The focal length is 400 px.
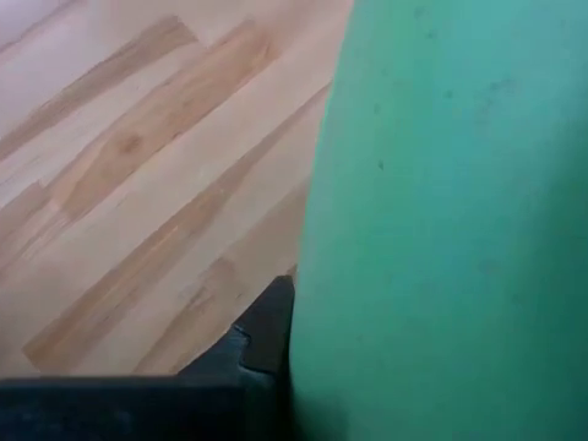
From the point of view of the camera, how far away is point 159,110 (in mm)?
305

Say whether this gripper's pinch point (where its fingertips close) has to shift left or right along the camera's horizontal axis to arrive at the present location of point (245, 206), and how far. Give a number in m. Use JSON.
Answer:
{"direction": "left", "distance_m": 0.043}

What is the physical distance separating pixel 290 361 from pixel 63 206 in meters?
0.274

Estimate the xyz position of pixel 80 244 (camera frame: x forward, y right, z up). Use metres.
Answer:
(0.282, -0.156, -0.017)

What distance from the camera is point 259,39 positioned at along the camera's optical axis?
326mm

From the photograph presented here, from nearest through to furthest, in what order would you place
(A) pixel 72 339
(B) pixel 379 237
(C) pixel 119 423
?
1. (C) pixel 119 423
2. (B) pixel 379 237
3. (A) pixel 72 339

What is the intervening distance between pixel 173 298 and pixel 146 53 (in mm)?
194

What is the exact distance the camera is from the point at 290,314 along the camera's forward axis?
7.9cm

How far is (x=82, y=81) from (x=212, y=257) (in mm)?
170

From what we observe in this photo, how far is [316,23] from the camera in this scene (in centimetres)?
33.6

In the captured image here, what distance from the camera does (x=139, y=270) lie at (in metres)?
0.286

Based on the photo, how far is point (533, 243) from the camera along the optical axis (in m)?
0.045

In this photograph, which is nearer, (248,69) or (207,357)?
(207,357)

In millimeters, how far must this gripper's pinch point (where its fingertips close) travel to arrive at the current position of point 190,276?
200

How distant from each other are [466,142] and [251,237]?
0.259m

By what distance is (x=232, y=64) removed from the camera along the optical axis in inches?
12.58

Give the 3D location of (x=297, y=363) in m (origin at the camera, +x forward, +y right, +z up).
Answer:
(0.070, 0.000, -0.025)

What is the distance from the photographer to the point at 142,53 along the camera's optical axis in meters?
0.310

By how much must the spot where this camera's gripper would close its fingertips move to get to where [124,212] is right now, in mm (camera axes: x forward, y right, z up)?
(181, -132, 26)

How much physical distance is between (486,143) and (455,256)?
1.4 centimetres

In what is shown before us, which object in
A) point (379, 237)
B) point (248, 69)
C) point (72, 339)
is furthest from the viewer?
point (248, 69)

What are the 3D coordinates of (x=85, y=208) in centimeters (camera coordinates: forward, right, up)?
(28.6, -15.5, 0.9)

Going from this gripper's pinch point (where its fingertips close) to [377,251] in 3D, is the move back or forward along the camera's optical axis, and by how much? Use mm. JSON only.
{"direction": "back", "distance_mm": 53}

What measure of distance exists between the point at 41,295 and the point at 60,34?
0.660 ft

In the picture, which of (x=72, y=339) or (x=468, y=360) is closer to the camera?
(x=468, y=360)

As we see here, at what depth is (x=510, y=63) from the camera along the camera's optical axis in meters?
0.047
